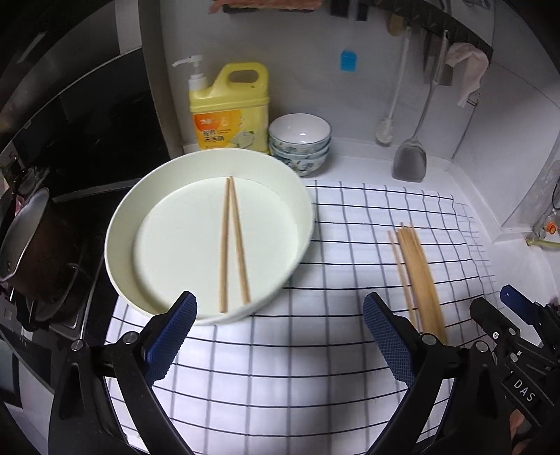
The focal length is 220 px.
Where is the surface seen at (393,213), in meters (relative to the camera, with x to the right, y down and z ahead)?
(0.216, -0.039, 0.367)

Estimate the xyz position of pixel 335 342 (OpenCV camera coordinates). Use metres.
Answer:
(0.069, 0.135, 0.237)

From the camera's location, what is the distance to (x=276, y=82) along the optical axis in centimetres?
34.7

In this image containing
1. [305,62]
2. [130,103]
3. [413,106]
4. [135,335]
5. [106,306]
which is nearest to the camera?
[135,335]

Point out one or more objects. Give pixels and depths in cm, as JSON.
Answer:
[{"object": "white bowl", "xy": [123, 224], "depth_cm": 26.6}]

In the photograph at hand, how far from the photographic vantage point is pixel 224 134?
0.348 m

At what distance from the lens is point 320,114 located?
408 mm

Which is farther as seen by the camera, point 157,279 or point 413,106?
point 413,106

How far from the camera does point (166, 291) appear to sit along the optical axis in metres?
0.248

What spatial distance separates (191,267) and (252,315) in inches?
4.06

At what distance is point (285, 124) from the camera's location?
0.377 metres

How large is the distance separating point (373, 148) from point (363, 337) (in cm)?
42.7

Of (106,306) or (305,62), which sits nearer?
(106,306)

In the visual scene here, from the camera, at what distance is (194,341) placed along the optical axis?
0.755 feet

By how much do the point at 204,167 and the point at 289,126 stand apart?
17.7 centimetres

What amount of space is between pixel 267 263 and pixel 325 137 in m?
0.237

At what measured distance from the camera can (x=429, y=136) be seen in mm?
425

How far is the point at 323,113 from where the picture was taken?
0.406 metres
